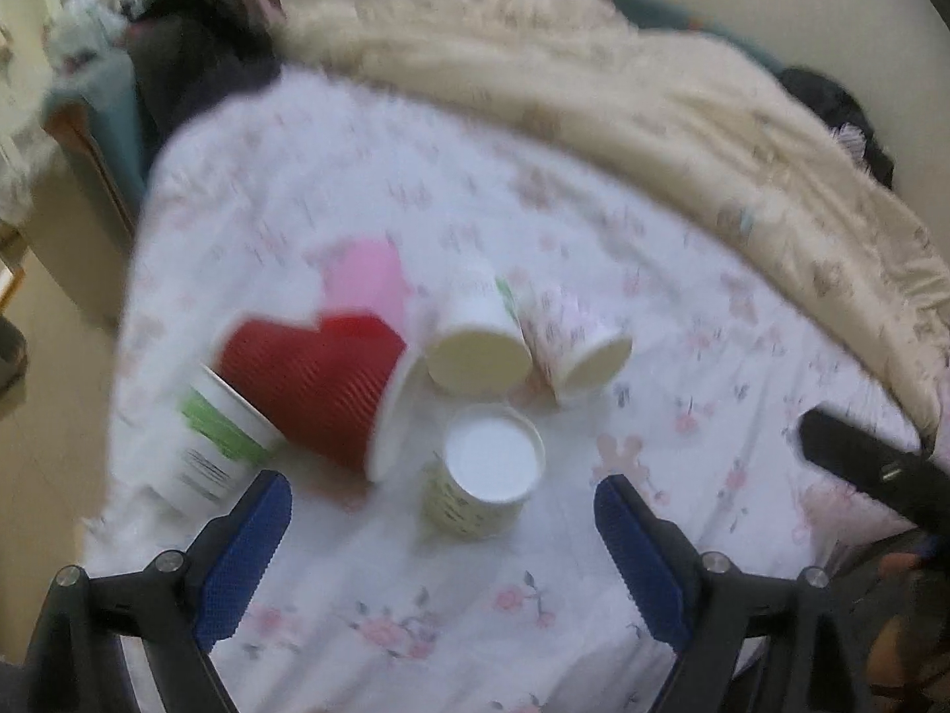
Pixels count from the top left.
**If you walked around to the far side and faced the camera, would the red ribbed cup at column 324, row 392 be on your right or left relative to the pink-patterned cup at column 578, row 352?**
Right

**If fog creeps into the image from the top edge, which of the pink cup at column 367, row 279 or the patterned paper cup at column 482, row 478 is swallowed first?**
The pink cup

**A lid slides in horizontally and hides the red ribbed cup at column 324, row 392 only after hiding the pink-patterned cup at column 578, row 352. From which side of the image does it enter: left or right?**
Right

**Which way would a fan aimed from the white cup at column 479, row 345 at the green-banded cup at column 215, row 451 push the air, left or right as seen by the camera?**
Left

